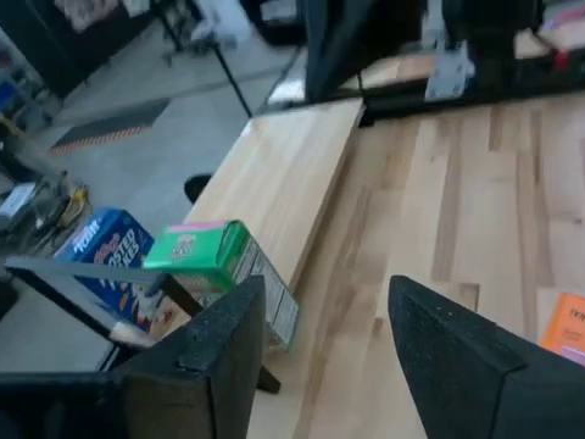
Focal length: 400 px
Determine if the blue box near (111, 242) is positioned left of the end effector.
Yep
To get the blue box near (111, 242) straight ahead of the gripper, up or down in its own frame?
Down
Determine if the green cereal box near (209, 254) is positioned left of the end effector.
Yep
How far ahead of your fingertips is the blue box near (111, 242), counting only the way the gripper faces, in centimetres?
22.0 centimetres
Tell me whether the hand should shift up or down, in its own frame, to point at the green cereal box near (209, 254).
Down
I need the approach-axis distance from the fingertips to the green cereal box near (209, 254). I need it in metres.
0.138 metres
